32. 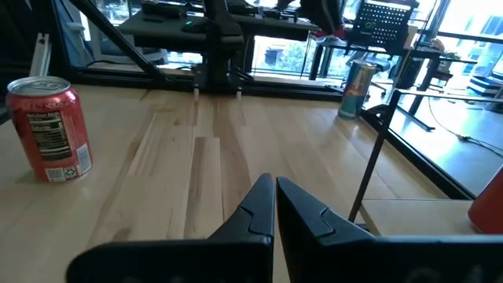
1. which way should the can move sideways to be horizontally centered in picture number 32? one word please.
right
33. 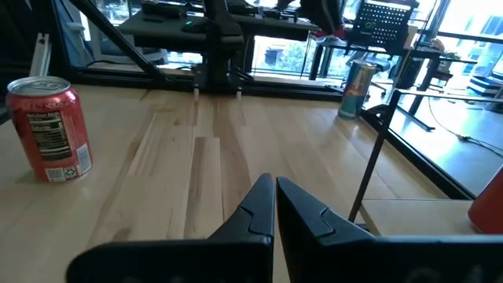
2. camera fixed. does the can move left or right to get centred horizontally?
right
